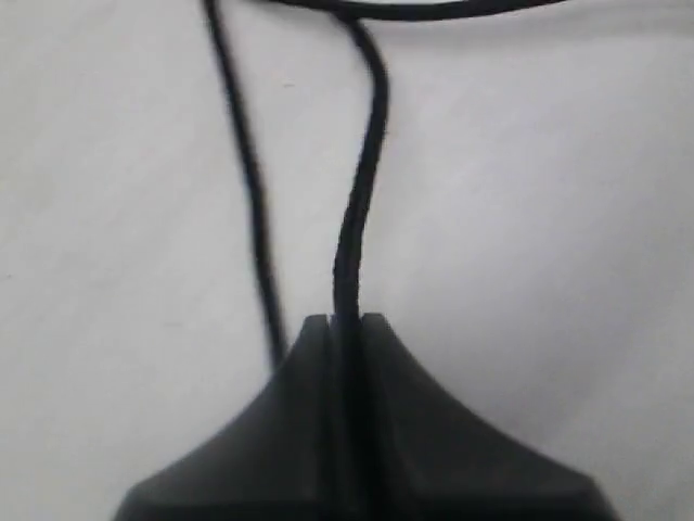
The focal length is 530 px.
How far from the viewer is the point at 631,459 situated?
0.534ft

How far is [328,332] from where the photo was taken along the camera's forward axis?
0.104 meters

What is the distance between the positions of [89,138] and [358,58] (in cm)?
11.2

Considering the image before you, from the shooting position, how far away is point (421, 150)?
193 mm

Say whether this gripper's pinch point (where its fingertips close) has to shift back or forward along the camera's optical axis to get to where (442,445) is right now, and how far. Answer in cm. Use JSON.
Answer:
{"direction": "back", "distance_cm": 5.4}

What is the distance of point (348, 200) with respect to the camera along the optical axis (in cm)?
19.3

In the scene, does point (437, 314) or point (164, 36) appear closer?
point (437, 314)

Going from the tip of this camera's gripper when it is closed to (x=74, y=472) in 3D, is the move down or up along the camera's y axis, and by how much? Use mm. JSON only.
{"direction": "down", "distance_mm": 51}

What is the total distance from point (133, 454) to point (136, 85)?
140 mm

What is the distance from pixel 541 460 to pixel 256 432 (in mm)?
35

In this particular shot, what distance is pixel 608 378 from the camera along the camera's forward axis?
16.8 centimetres

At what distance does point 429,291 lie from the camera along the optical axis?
182 mm

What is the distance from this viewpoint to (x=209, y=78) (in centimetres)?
21.3

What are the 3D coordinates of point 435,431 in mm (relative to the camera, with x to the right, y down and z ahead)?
(12, 25, 70)

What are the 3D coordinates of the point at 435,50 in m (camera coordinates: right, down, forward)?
(0.034, -0.070, 0.201)

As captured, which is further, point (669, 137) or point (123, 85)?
point (123, 85)

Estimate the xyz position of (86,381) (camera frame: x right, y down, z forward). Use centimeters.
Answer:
(-9.4, 5.3, 19.6)

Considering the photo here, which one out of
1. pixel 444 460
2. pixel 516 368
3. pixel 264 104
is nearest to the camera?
pixel 444 460

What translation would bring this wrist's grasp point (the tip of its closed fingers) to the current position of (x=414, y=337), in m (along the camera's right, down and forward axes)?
(0.022, 0.002, 0.061)

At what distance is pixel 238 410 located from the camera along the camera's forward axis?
0.185 metres

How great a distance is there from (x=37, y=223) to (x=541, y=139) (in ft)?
0.633

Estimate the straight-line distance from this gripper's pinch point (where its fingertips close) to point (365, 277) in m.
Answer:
0.069

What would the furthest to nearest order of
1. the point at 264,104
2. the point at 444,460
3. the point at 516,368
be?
the point at 264,104
the point at 516,368
the point at 444,460

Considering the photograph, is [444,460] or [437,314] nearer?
[444,460]

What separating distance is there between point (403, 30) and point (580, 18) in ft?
0.208

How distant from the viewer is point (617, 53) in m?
0.190

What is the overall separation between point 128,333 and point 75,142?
0.081 metres
